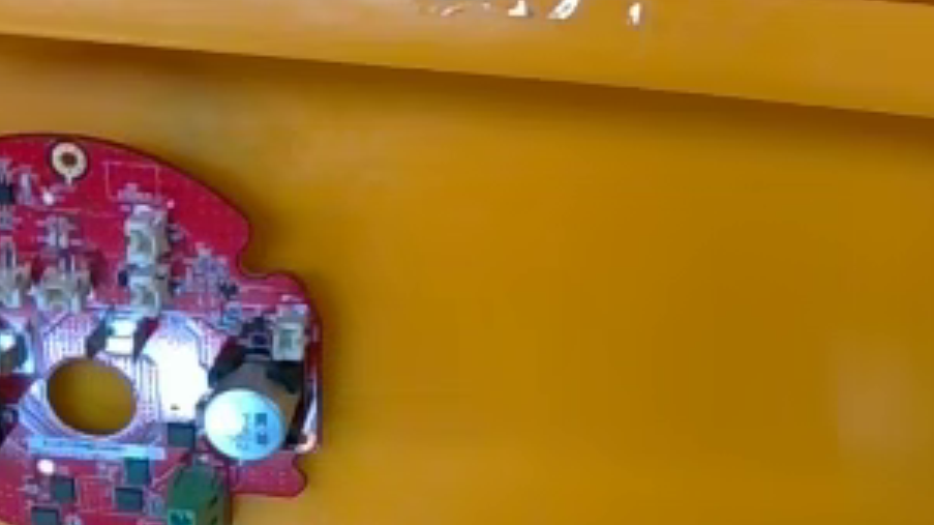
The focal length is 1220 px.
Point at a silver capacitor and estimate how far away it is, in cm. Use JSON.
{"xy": [249, 411], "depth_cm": 22.6}
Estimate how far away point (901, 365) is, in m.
0.25
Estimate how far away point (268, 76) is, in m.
0.23
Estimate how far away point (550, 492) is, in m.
0.26
